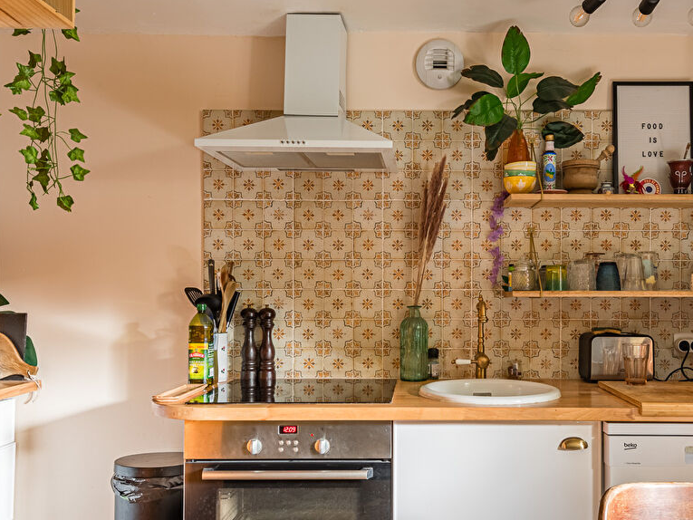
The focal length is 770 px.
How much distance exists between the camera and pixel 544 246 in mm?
3116

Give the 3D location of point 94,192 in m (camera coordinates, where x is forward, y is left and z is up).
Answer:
(3.29, 1.01, 0.27)

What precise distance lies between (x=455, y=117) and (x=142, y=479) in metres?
1.83

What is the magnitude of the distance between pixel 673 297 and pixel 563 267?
1.56 ft

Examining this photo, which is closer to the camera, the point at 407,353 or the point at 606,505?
the point at 606,505

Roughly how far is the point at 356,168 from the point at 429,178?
0.31 metres

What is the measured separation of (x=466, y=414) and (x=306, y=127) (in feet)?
3.88

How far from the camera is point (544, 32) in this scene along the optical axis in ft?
10.3

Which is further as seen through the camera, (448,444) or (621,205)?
(621,205)

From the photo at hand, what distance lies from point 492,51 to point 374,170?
0.70 metres

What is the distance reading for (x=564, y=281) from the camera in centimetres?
298

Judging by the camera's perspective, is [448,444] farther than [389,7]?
No

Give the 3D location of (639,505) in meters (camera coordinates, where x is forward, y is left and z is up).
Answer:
(1.52, -0.61, -0.51)

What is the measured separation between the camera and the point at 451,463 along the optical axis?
2.46 meters

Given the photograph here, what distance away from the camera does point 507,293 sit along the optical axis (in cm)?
310

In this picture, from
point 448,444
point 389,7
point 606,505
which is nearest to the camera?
point 606,505

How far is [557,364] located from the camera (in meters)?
3.09

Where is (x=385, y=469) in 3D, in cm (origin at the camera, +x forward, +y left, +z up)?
(248, -13, -68)

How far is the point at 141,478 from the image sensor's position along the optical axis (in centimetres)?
281

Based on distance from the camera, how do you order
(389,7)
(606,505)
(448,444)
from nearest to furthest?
1. (606,505)
2. (448,444)
3. (389,7)

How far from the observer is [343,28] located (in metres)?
3.10

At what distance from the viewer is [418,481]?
2.47m

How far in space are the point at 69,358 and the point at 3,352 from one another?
38 cm
